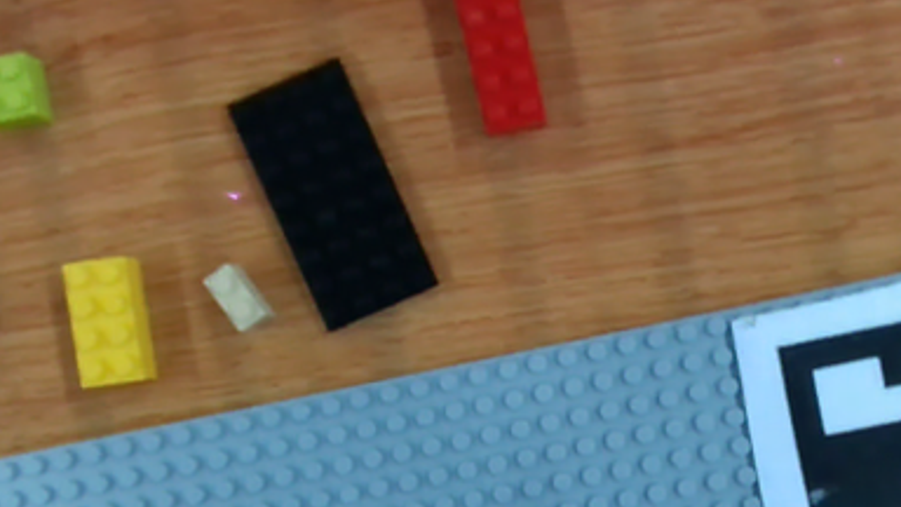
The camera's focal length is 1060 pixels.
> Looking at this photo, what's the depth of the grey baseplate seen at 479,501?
279 millimeters.
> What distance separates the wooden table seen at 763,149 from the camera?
277 millimeters.
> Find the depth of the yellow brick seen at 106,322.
272 millimeters.
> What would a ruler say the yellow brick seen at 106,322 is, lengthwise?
32 millimeters.
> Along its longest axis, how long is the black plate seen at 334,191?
64 millimeters.
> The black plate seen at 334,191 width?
31 millimeters.
